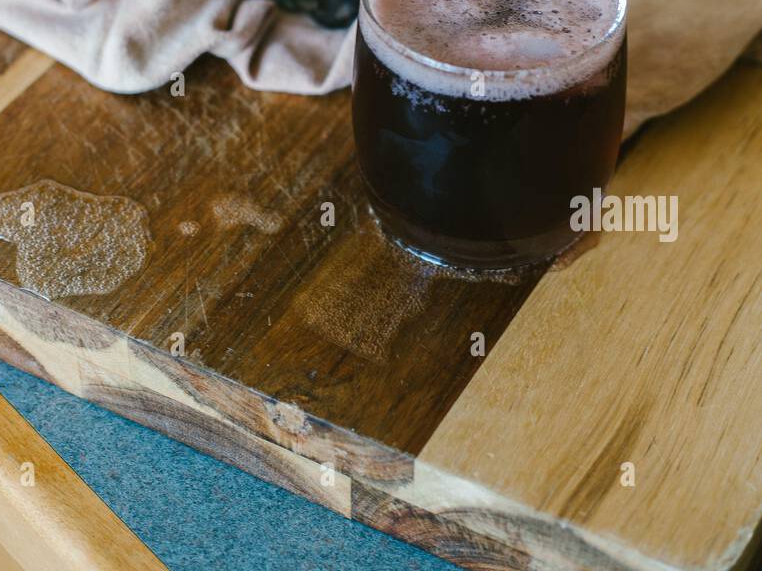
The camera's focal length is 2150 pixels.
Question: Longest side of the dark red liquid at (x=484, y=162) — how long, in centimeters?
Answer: 7.8 cm.

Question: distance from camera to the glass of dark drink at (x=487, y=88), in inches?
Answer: 24.9 in.

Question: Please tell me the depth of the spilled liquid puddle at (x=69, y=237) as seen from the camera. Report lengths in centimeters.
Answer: 69.1 cm.

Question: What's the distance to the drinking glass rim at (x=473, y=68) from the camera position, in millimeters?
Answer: 638 mm.

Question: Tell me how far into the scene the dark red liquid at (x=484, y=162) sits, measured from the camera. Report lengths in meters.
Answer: 0.645 m.

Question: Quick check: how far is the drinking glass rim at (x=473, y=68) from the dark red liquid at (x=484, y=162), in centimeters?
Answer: 3.0 cm.

